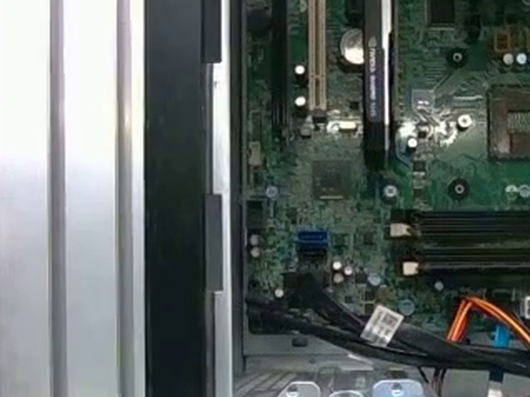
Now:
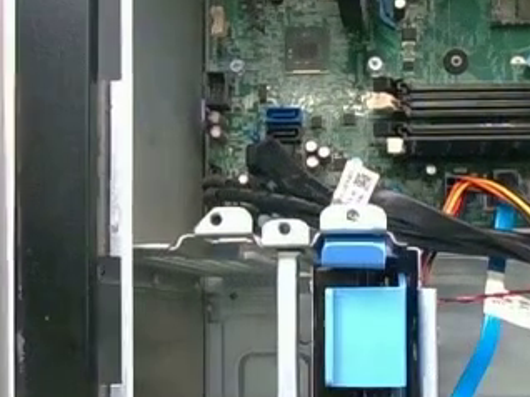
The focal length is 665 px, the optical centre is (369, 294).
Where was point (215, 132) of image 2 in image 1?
[255, 253]
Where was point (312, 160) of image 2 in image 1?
[338, 277]
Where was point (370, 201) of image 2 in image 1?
[395, 334]
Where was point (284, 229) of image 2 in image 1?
out of view
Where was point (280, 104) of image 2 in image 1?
[310, 226]
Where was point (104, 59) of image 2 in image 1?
[210, 276]
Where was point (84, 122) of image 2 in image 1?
[198, 328]
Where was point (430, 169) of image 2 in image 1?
[438, 285]
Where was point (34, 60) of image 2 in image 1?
[159, 281]
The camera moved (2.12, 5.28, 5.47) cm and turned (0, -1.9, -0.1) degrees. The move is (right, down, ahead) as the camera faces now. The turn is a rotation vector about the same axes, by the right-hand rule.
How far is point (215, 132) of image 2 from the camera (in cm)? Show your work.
Match in image 1: (255, 253)
Lens distortion: small
Corrected for the turn = (255, 253) rotated by (0, 1.9, 0.1) degrees = (278, 253)
Shift in y = 253 − 132 = 121 px
Pixels from centre = 253 − 294 = -41 px
Depth = (focal length × move down − pixels from centre × move ahead) / shift = (665 × 5.28 − (-41) × 5.47) / 121 = (3511.2 − (-224.27)) / 121 = 3735.47 / 121 = 30.9 cm
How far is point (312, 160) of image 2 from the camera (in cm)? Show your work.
Match in image 1: (338, 277)
Lens distortion: small
Corrected for the turn = (338, 277) rotated by (0, 1.9, 0.1) degrees = (360, 277)
Shift in y = 277 − 160 = 117 px
Pixels from centre = 277 − 294 = -17 px
Depth = (focal length × move down − pixels from centre × move ahead) / shift = (665 × 5.28 − (-17) × 5.47) / 117 = (3511.2 − (-92.99)) / 117 = 3604.19 / 117 = 30.8 cm
